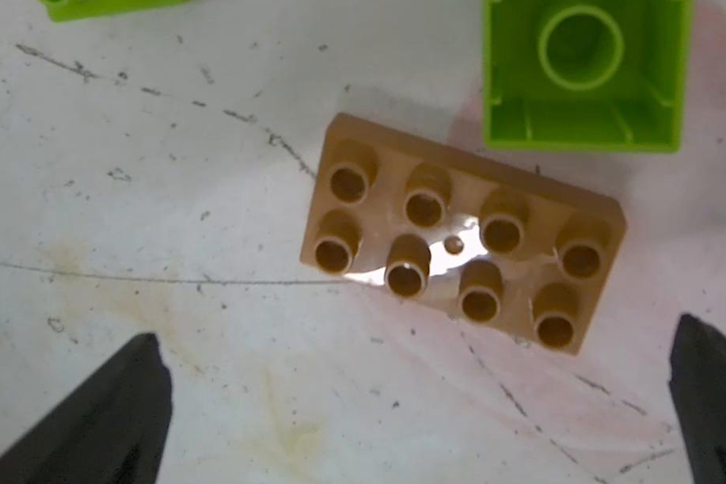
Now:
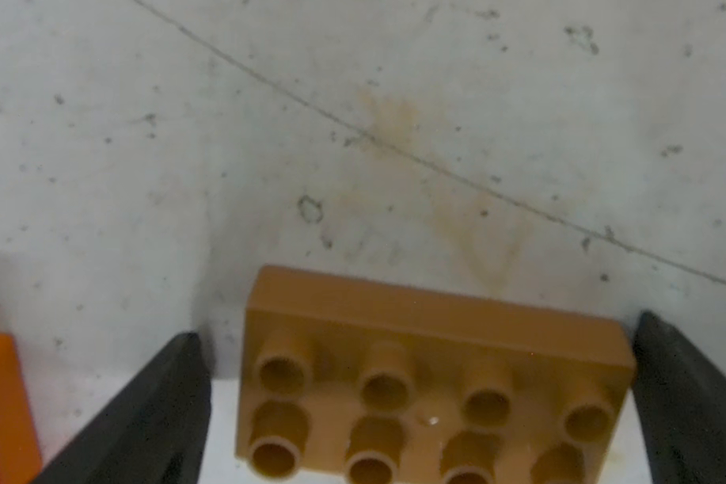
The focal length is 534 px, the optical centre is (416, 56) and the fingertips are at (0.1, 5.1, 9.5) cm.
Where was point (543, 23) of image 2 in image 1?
[96, 175]
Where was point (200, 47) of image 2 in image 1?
out of view
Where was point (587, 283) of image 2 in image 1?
[217, 313]
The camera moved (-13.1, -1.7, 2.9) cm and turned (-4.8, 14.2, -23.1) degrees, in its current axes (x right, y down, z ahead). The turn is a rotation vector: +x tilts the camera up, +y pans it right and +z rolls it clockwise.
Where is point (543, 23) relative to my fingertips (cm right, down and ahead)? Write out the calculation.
Match in image 1: (96, 175)
Lens distortion: small
Corrected for the turn = (96, 175) rotated by (4.8, -14.2, 23.1) degrees = (-133, -43)
Parallax in x = -133 - 543 = -676 px
Pixels from centre = -133 - 416 = -549 px
Depth = (focal length * move right - pixels from centre * move ahead) / parallax = (534 * (-13.1) - (-549) * 2.9) / (-676) = (-6995.4 - (-1592.1)) / (-676) = -5403.3 / (-676) = 8.0 cm
Right of the camera = (x - centre x) * depth / focal length = (543 - 416) * 8.0 / 534 = 1.9 cm
Down from the camera = (y - centre y) * depth / focal length = (23 - 56) * 8.0 / 534 = -0.5 cm
Offset = (right, down, depth) - fingertips = (1.9, -0.5, 8.0) - (0.1, 5.1, 9.5) = (1.8, -5.6, -1.5) cm
If I closed now, would that point be between the fingertips? no
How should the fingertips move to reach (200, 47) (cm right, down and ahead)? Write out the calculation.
Match in image 1: out of view, so can't triangulate
Estimated depth: about 8.2 cm
Right of the camera = (x - centre x) * depth / focal length = (200 - 416) * 8.2 / 534 = -3.3 cm
Down from the camera = (y - centre y) * depth / focal length = (47 - 56) * 8.2 / 534 = -0.1 cm
Offset = (right, down, depth) - fingertips = (-3.3, -0.1, 8.2) - (0.1, 5.1, 9.5) = (-3.4, -5.2, -1.3) cm
If I closed now, would that point be between the fingertips? no
